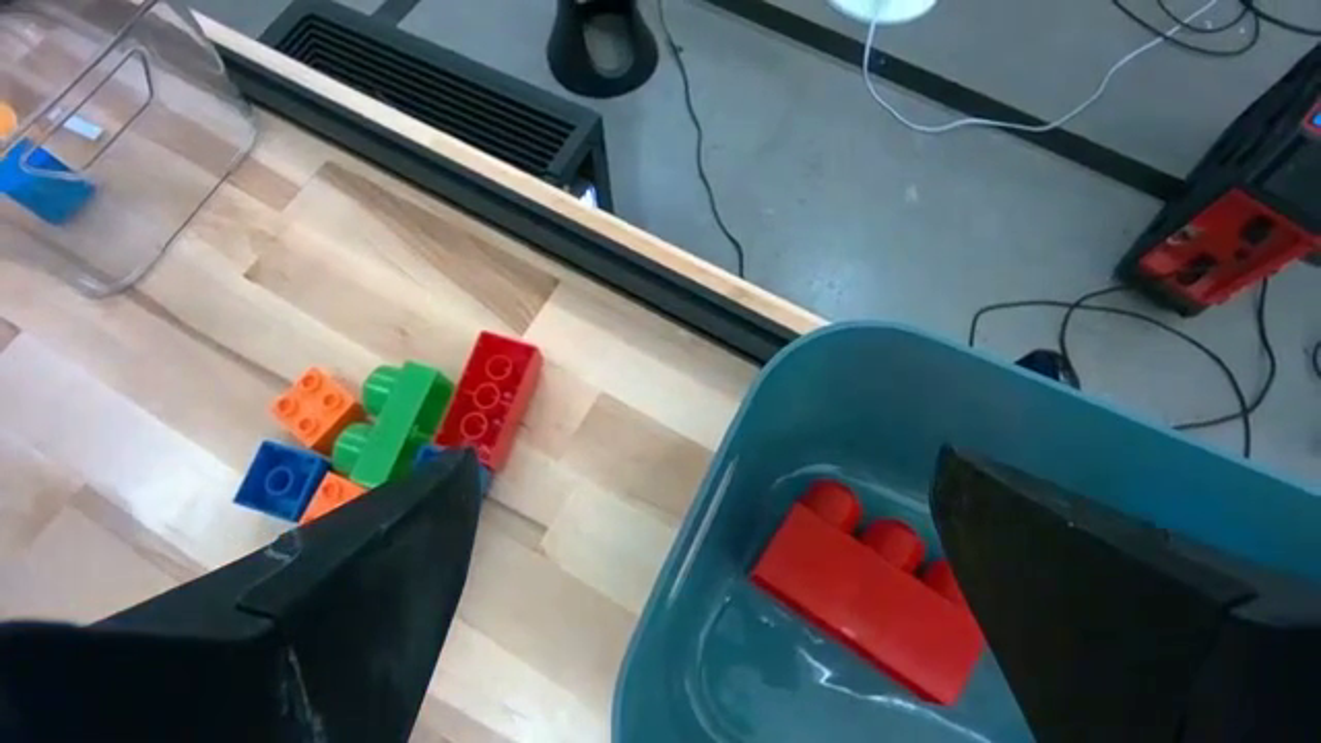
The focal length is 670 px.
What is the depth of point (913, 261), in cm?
133.1
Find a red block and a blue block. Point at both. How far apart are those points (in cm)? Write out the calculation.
Red block: at (498, 382), depth ~ 34.2 cm
Blue block: at (285, 471), depth ~ 32.2 cm
Offset in the image plane ~ 10.8 cm
Depth offset = 34.2 - 32.2 = 2.0 cm
Distance = sqrt(offset in the image plane**2 + depth offset**2) = sqrt(10.8**2 + 2.0**2) = 11.0 cm
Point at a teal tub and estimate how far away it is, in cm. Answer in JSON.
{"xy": [874, 393], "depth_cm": 26.9}
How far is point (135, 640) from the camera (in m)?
0.043
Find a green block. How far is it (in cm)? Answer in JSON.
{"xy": [405, 391], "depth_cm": 32.5}
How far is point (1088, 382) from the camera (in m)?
1.233
